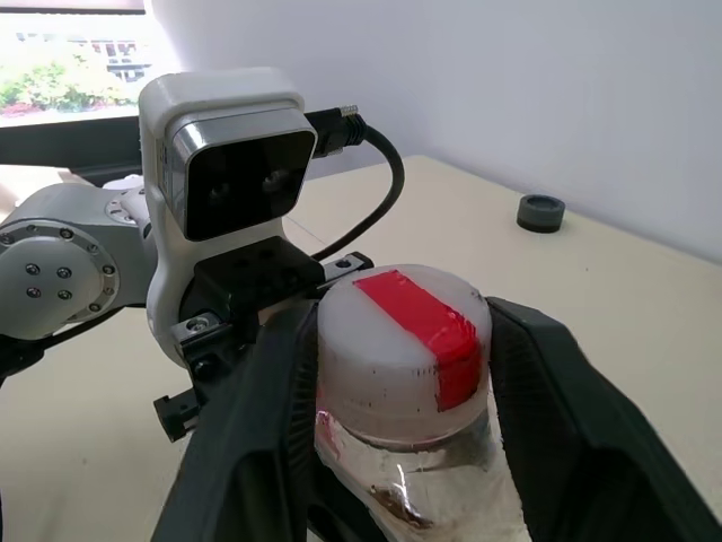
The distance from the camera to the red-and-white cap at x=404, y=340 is 8.5 cm.
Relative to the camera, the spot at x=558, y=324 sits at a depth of 7.9 cm.
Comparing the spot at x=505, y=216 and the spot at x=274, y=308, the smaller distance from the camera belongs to the spot at x=274, y=308.
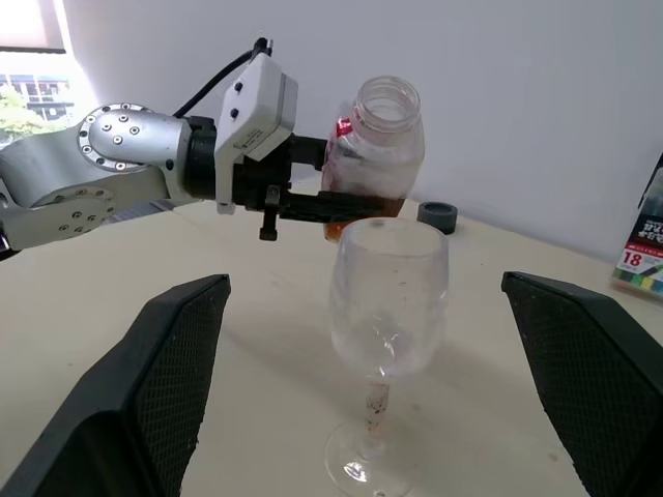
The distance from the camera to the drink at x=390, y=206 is 28.0 cm.
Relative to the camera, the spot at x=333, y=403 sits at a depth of 32.3 cm.
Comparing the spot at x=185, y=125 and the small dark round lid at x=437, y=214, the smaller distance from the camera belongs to the spot at x=185, y=125.
